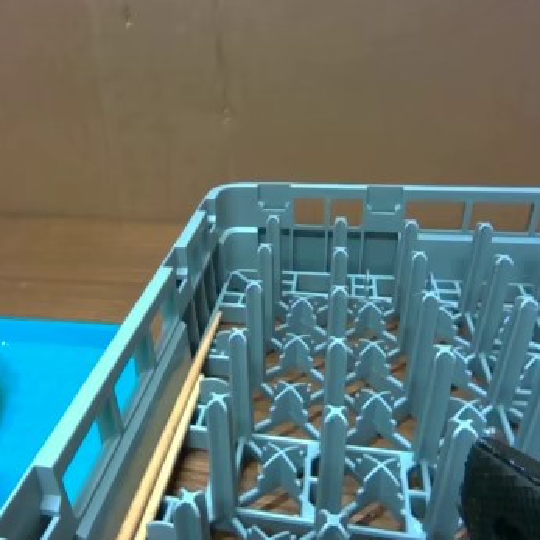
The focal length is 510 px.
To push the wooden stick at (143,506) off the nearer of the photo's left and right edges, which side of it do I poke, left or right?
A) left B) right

B) right

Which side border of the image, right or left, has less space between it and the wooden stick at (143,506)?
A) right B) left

B) left

